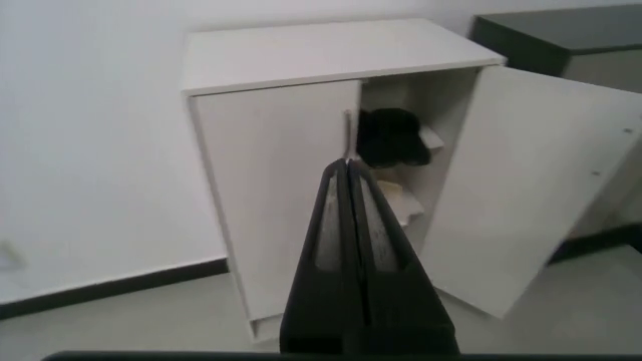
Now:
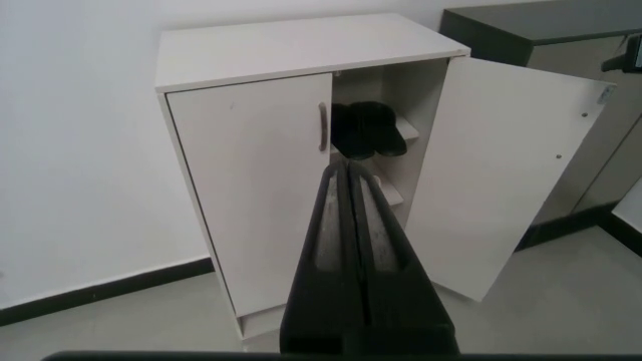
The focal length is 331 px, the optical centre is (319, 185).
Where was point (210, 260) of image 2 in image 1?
[226, 260]
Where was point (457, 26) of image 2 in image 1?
[491, 32]
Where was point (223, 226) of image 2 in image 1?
[241, 230]
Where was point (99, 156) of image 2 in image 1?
[123, 155]
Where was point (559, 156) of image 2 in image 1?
[596, 173]
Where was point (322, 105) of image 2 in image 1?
[347, 112]
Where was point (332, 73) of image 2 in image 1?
[359, 80]
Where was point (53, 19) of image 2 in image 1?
[86, 19]
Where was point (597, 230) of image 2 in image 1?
[628, 249]
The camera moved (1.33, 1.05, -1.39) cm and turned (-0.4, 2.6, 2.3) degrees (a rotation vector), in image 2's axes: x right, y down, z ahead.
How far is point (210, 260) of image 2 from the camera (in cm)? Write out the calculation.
Same point in image 1: (226, 260)
Lens distortion: small
Without the rotation = (226, 260) rotated by (0.4, -2.6, -2.3) degrees = (213, 263)
Parallax in x = 213 − 210 = 3 px, too small to triangulate
Depth by eye ≈ 120.9 cm
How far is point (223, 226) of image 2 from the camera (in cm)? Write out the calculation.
Same point in image 1: (241, 230)
Lens distortion: small
Without the rotation = (241, 230) rotated by (0.4, -2.6, -2.3) degrees = (227, 232)
Parallax in y = 232 − 226 = 6 px, too small to triangulate
Depth by eye ≈ 70.3 cm
